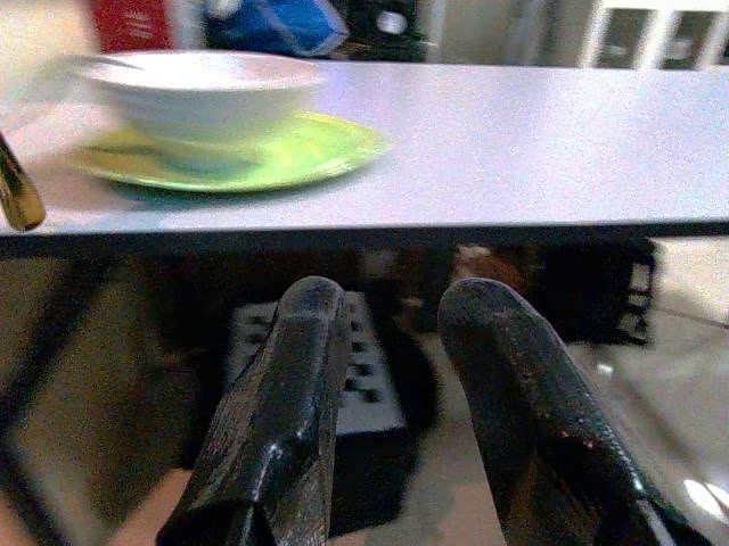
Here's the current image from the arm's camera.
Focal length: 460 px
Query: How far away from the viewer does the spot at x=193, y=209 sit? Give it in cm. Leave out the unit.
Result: 28.8
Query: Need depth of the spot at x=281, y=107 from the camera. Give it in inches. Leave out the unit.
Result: 12.5
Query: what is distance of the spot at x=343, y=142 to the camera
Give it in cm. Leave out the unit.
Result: 36.4
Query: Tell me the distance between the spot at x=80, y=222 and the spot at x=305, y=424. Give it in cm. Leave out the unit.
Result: 26.6
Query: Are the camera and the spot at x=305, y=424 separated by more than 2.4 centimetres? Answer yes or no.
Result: Yes
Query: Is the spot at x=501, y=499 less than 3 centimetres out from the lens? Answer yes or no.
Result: No
